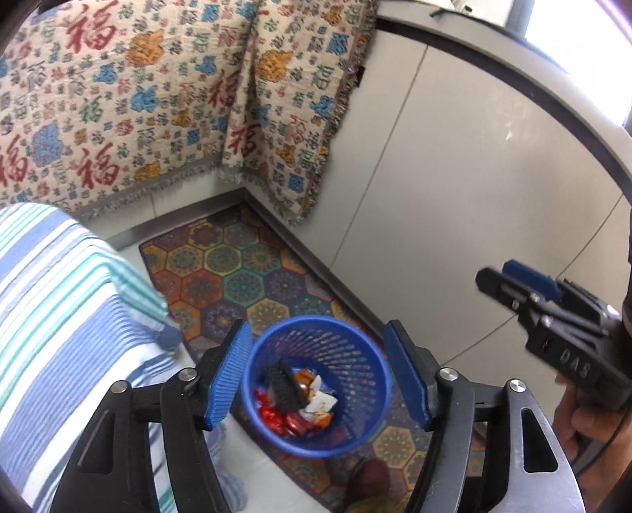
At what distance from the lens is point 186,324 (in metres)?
0.60

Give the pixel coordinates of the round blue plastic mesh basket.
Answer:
(359, 356)

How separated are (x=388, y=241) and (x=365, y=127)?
251 mm

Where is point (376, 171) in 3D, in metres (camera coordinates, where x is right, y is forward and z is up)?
(0.123, 0.484, 0.174)

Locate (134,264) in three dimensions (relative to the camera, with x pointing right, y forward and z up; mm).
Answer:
(-591, 666, -26)

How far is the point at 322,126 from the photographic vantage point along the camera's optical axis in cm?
48.4

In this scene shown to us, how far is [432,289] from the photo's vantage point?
0.50 meters

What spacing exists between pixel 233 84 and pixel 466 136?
57.3 centimetres

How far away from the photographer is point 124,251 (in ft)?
2.23

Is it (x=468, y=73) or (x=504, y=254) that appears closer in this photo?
(x=468, y=73)

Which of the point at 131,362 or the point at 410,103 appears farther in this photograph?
the point at 410,103

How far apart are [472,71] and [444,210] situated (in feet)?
0.87

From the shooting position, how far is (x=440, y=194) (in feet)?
1.36

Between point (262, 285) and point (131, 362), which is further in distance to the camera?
point (262, 285)

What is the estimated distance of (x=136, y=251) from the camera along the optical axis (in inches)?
27.56

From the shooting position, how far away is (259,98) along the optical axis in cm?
50.1

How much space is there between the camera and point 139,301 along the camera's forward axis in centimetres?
24.9

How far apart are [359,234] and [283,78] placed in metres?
0.41
